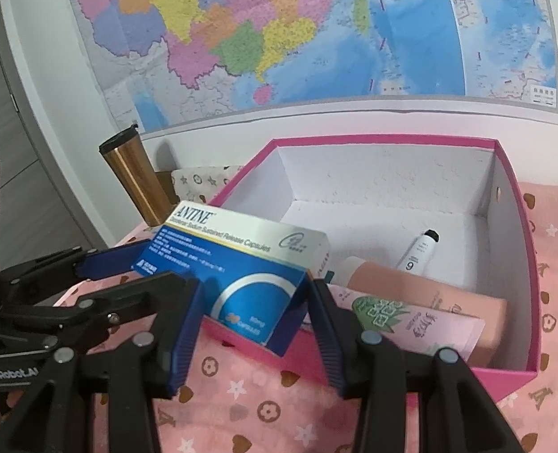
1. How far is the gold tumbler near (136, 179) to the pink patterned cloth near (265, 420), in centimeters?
About 44 cm.
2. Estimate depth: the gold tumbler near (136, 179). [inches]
Close to 18 in.
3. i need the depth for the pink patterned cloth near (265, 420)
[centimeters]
Looks like 19 cm.
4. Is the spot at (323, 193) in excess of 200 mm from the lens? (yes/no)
yes
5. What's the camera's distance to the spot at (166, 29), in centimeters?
Approximately 35 cm.
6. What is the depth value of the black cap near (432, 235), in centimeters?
I'd say 26 cm.
